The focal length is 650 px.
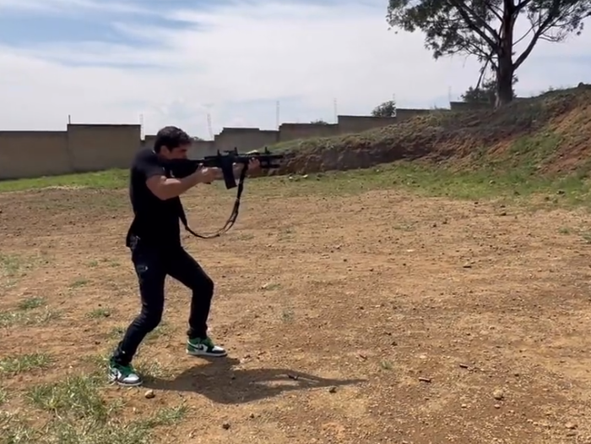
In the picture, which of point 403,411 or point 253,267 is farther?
point 253,267

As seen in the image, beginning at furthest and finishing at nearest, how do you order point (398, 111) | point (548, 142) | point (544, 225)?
point (398, 111)
point (548, 142)
point (544, 225)

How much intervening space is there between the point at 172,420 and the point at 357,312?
231 centimetres

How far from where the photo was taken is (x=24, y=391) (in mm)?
4094

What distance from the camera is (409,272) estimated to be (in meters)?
6.97

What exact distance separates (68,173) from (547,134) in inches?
862

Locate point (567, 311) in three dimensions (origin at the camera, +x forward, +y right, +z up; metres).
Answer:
(5.30, 2.25, -0.74)

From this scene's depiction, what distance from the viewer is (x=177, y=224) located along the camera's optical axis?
14.2ft

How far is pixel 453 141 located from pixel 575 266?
12.3 metres

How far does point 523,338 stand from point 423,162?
1417cm

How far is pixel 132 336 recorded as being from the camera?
413 cm

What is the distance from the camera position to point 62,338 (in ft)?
17.0

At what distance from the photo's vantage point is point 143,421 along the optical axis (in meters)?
3.60

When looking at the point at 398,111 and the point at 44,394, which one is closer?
the point at 44,394

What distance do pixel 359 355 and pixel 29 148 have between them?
2895 cm

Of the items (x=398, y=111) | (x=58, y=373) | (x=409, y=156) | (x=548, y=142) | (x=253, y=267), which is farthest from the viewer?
(x=398, y=111)

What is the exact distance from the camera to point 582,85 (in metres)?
18.6

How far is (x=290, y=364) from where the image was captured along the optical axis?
4456mm

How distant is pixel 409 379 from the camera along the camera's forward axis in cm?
410

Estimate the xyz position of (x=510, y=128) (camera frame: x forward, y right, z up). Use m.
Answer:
(17.80, 5.95, 2.60)

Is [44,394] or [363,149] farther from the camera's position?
[363,149]

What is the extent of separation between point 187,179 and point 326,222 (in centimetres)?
717

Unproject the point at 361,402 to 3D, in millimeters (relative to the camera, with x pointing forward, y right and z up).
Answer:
(3803, 389, -1056)
